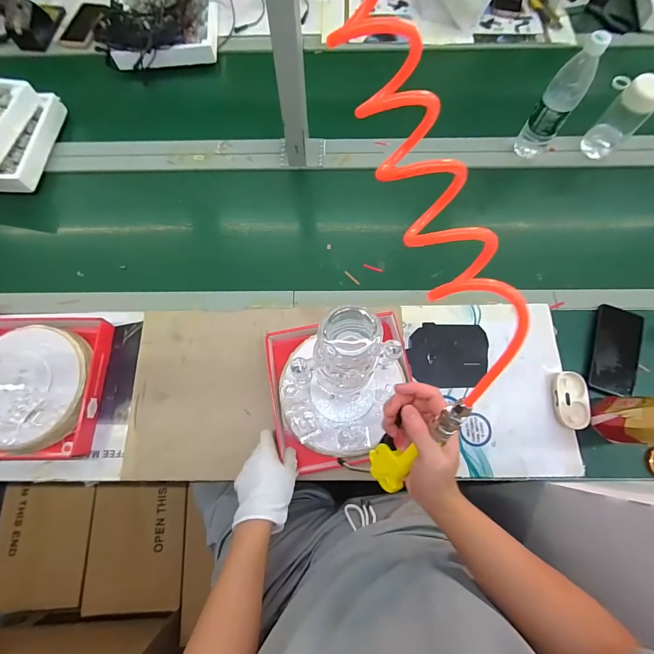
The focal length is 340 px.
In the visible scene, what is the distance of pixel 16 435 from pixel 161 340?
256mm

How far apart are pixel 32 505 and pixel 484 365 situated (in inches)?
45.90

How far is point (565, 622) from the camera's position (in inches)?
11.66

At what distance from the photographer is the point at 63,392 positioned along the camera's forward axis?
57.7 centimetres

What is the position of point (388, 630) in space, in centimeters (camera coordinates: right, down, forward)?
(5.2, 25.8, 28.9)

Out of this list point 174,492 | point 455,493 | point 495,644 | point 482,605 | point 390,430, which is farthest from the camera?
point 174,492

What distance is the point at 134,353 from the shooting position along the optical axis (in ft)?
2.10

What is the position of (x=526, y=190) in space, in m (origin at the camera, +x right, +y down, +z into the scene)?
(0.512, -0.350, 0.872)

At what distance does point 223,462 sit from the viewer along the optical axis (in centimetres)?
58.2

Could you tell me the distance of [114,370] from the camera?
2.071 ft

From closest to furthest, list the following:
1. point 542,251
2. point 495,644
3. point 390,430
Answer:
point 495,644, point 390,430, point 542,251

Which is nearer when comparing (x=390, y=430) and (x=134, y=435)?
(x=390, y=430)

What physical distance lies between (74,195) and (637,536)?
3.868 feet

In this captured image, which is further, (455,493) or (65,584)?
(65,584)

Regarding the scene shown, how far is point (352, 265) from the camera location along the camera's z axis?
2.291 ft

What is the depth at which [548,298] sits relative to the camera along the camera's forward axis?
0.67 meters

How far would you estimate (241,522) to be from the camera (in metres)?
0.45

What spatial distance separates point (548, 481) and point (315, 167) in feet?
2.48

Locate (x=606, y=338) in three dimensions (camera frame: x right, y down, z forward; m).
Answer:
(0.511, 0.020, 0.620)

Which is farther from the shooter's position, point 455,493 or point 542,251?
point 542,251

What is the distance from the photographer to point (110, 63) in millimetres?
829

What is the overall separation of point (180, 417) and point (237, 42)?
94.1 centimetres

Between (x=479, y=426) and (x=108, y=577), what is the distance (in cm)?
96.9
